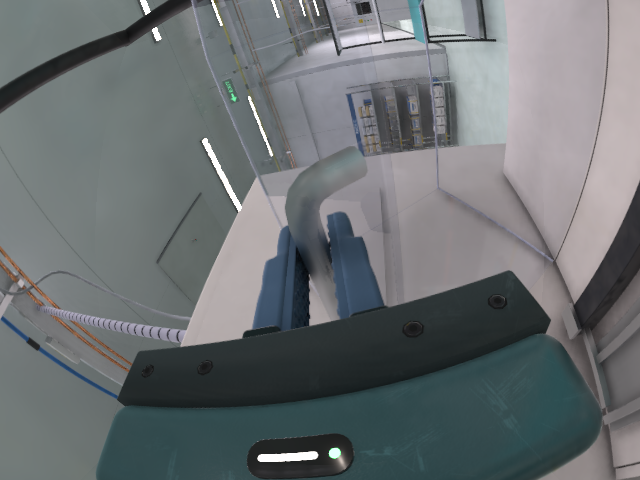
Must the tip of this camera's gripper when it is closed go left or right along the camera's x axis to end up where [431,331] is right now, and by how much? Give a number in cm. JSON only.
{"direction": "right", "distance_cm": 2.5}

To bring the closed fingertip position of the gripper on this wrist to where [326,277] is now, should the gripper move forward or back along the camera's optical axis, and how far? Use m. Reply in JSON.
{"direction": "back", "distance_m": 0.021}

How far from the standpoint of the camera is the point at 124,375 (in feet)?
4.424

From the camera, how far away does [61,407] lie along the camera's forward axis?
110.4 centimetres

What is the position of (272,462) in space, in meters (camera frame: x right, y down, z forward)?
(-0.008, 0.038, 0.038)

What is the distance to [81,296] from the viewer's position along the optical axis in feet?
4.936

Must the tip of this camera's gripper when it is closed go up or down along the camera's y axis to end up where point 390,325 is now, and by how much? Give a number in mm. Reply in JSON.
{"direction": "down", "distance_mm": 22}

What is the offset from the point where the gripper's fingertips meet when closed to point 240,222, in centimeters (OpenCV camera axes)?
(-22.7, -4.7, 64.6)

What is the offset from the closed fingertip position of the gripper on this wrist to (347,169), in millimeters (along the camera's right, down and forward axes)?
(12, -24, -47)

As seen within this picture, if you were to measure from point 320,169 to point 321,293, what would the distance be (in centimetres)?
6.5

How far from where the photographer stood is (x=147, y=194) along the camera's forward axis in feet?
7.415

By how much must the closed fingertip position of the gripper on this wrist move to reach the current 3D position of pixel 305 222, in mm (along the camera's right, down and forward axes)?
(-4, -4, -44)

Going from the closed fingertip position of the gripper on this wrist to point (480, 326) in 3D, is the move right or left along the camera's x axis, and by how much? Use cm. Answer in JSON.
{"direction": "right", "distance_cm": 3.5}

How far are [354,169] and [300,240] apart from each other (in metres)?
0.035

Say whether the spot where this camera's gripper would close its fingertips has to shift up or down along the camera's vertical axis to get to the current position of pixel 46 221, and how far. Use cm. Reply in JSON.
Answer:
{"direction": "up", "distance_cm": 11.9}

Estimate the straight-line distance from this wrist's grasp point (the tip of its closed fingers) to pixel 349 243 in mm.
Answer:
39

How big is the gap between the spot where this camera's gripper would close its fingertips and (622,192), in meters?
0.401

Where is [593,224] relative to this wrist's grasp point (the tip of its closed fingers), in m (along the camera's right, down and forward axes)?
(0.417, -0.021, 0.140)

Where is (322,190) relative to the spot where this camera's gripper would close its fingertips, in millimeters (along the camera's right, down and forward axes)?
(2, -15, -48)
